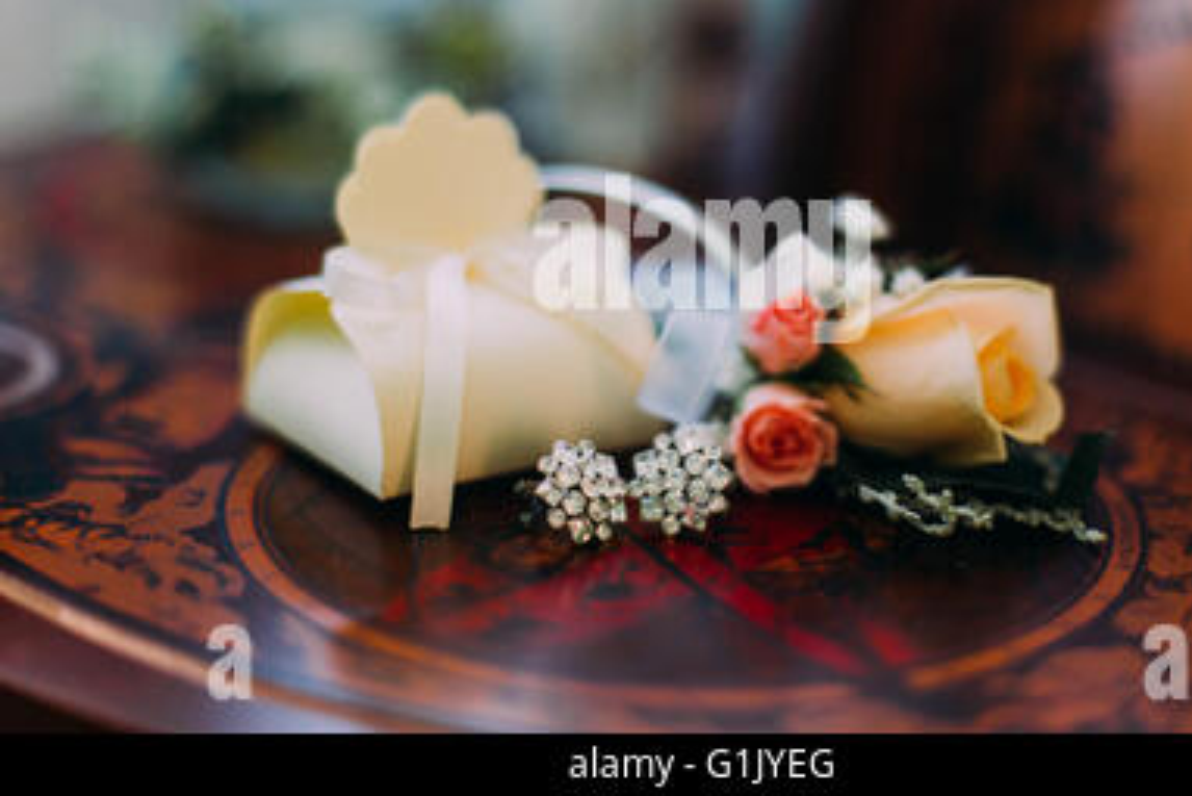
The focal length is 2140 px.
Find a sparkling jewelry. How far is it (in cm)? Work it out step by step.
Location: (681, 479)
Edge pixels: (659, 525), (709, 426)
Apparent size = √((709 − 659)² + (525 − 426)²) = 111 px
True size ≈ 2.2 cm
Depth = focal length × true size ÷ apparent size = 2140 × 2.2 ÷ 111 = 42.4 cm
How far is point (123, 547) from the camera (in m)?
0.407
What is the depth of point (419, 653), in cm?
37.6
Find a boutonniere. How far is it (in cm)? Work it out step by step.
Location: (878, 394)
Edge pixels: (653, 363), (1103, 438)
Apparent size = √((1103 − 653)² + (438 − 363)²) = 456 px
True size ≈ 9.1 cm
Depth = focal length × true size ÷ apparent size = 2140 × 9.1 ÷ 456 = 42.7 cm
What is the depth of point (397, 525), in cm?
41.7
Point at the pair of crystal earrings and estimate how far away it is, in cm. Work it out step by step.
Location: (653, 485)
Edge pixels: (528, 491), (731, 472)
Apparent size = √((731 − 528)² + (491 − 472)²) = 204 px
True size ≈ 4.0 cm
Depth = focal length × true size ÷ apparent size = 2140 × 4.0 ÷ 204 = 42.0 cm
